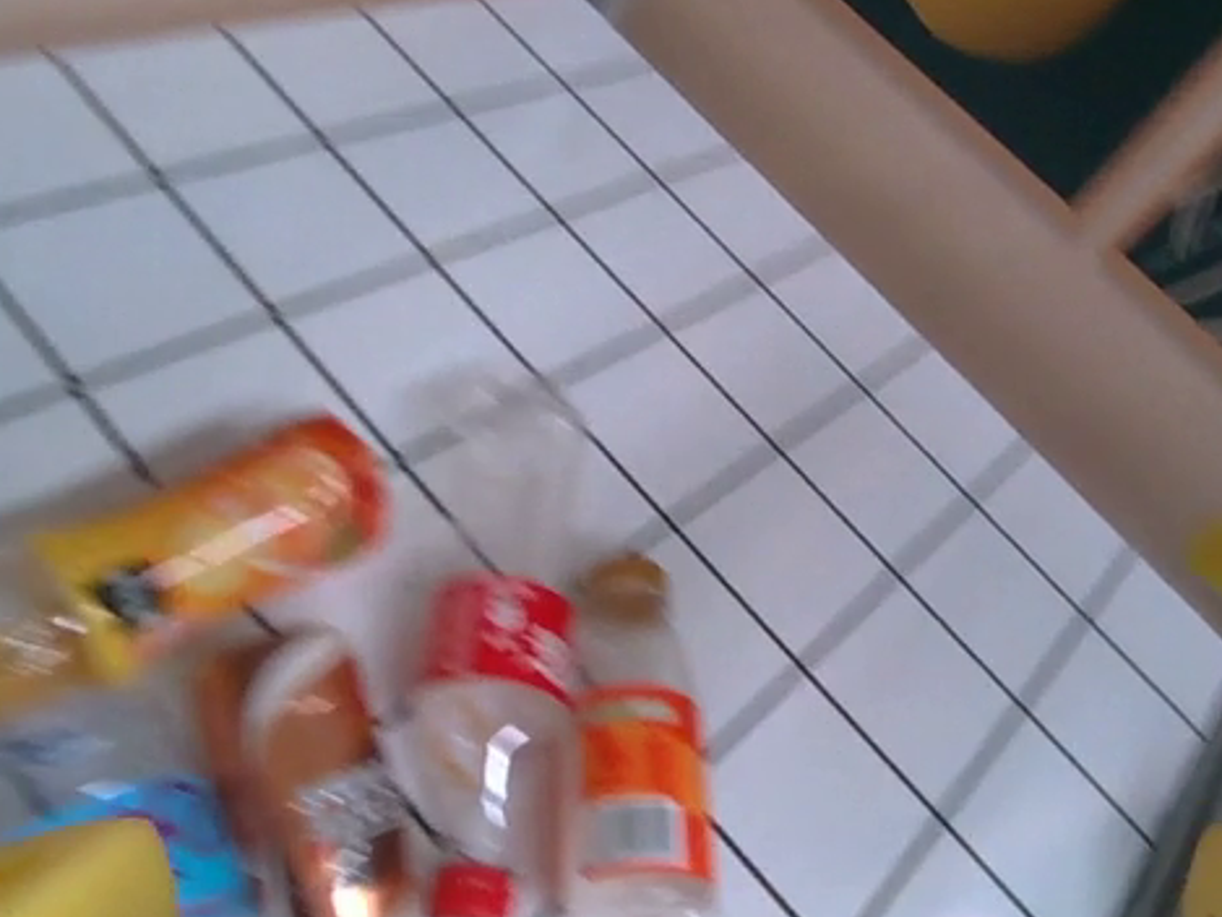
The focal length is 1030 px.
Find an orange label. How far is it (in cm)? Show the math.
Location: (644, 764)
Opposite edges: (644, 683), (644, 871)
Size in pixels = 871 - 683 = 188 px
Physical size ≈ 7.4 cm
Depth = focal length × physical size / size in pixels = 1030 × 7.4 / 188 = 40.5 cm
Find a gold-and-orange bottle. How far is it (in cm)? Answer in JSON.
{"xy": [100, 597], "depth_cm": 34.0}
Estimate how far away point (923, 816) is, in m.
0.50
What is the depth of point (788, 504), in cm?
58.3
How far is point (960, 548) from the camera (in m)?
0.62
